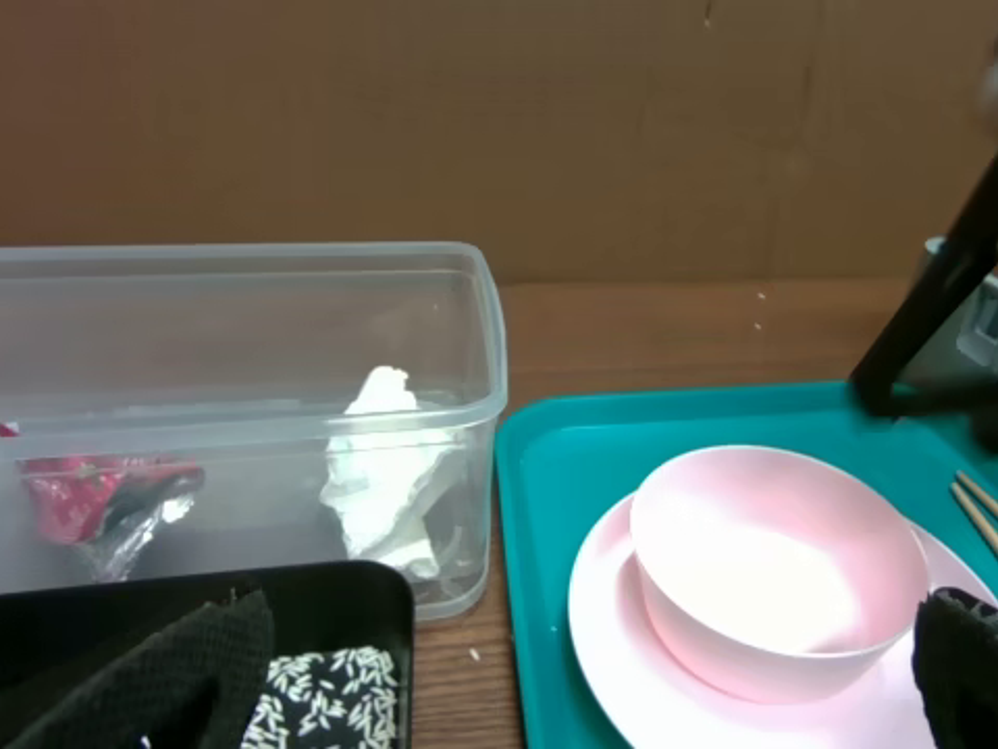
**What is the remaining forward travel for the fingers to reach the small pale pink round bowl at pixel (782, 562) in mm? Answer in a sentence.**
The axial distance from the jaws to the small pale pink round bowl at pixel (782, 562) is 177 millimetres.

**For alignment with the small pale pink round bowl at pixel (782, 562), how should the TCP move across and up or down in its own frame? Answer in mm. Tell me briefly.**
It's 88 millimetres right and 147 millimetres down.

